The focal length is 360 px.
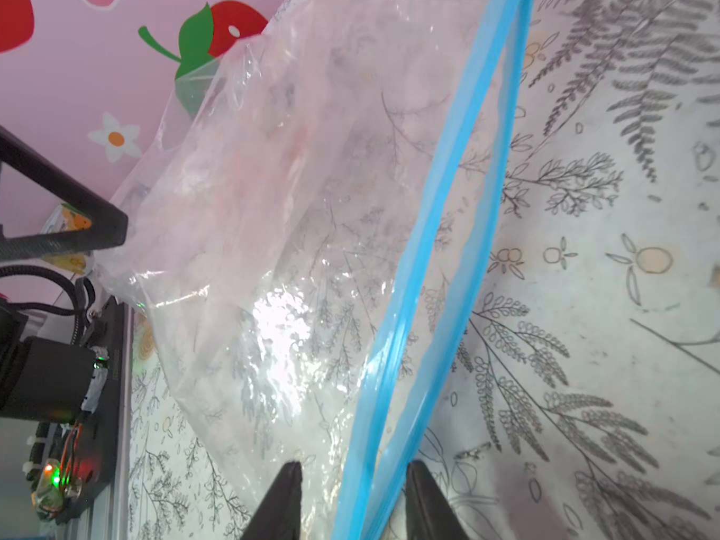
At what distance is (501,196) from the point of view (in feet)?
0.49

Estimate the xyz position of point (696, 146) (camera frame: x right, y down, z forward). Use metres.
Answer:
(0.105, -0.036, 0.114)

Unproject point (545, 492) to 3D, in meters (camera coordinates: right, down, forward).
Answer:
(0.054, 0.061, 0.103)

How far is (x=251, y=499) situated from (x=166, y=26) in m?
0.51

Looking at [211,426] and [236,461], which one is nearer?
[236,461]

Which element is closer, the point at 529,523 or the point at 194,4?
the point at 529,523

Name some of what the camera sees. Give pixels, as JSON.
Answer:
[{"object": "strip", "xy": [424, 237]}]

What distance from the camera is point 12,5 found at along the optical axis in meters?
0.38

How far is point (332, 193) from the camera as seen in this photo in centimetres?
22.3

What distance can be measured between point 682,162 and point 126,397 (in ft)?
1.23

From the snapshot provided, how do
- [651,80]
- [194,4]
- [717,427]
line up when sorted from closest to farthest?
[717,427], [651,80], [194,4]

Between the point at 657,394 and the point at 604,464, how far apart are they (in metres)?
0.02

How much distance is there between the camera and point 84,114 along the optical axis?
0.46m

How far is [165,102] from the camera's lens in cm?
48.9

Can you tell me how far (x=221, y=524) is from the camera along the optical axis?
0.18m

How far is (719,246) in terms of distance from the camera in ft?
0.33

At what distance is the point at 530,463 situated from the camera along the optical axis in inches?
4.26

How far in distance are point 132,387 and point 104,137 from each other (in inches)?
14.10
